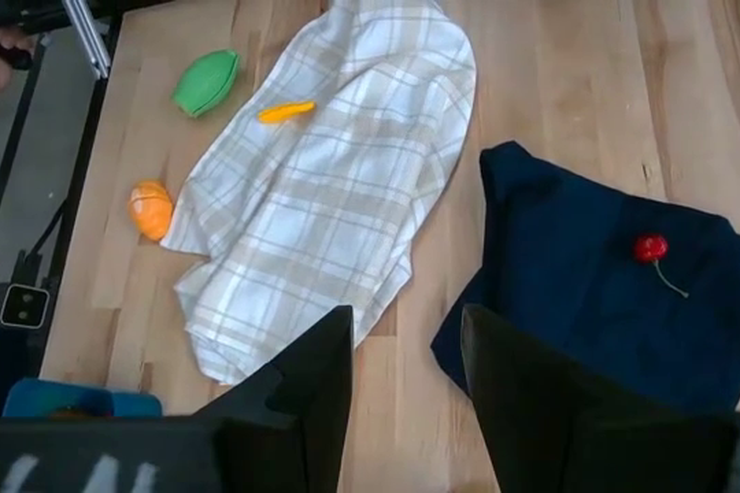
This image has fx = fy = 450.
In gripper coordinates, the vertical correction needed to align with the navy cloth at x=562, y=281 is 9 centimeters down.
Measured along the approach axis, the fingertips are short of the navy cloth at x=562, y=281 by 21 centimeters.
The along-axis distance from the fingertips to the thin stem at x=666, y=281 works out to 21 centimeters.
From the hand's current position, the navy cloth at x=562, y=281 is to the right.
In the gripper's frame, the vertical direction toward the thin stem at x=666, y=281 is down.
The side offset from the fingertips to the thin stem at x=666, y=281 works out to 21 centimeters right.
